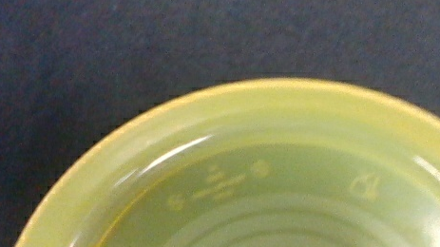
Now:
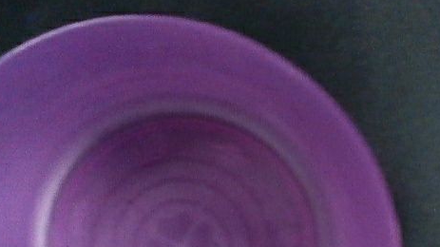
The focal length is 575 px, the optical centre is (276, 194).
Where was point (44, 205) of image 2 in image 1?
out of view
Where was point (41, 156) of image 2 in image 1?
out of view
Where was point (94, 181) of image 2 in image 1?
out of view
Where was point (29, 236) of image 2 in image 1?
out of view
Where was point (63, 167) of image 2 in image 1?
out of view
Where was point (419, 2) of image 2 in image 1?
out of view
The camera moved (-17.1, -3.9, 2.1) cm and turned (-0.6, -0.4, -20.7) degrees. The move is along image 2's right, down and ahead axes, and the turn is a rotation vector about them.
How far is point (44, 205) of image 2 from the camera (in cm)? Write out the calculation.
In image 1: out of view, so can't triangulate
Estimated depth ≈ 17.7 cm
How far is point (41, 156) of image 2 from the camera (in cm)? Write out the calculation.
In image 1: out of view, so can't triangulate
Estimated depth ≈ 17.0 cm
